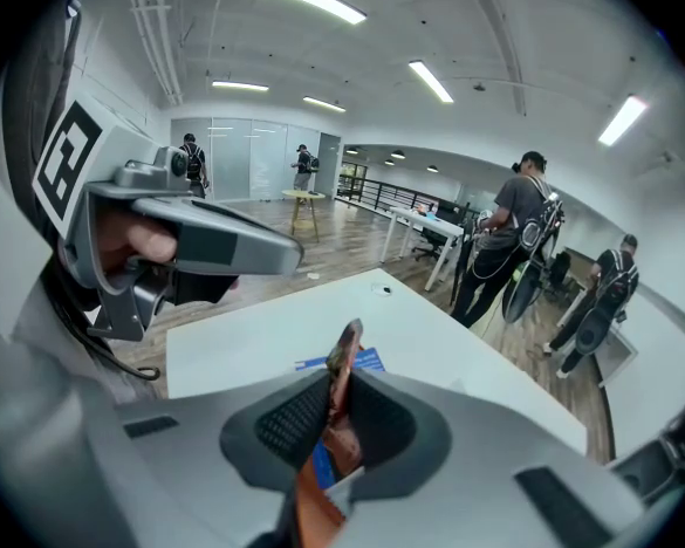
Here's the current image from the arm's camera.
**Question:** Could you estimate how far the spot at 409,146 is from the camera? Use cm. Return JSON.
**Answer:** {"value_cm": 384.1}

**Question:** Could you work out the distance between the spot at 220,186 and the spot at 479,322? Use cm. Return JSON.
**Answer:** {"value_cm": 589.6}

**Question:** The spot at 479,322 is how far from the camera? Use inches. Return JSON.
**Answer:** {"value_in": 63.4}

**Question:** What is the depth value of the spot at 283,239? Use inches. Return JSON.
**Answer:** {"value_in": 4.3}

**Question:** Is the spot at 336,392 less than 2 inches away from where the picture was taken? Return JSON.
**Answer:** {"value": false}

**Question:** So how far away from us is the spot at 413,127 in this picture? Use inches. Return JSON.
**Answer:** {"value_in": 137.3}

